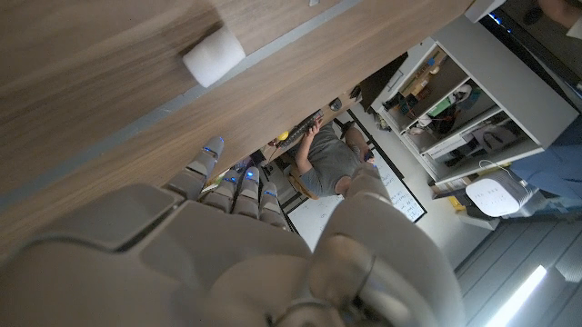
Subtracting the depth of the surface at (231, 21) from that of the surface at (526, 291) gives 115.2 cm.
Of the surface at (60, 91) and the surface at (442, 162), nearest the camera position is the surface at (60, 91).
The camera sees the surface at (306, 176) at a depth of 149.6 cm.
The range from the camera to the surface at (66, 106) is 19.0 cm.
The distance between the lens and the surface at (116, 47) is 17.9 cm.
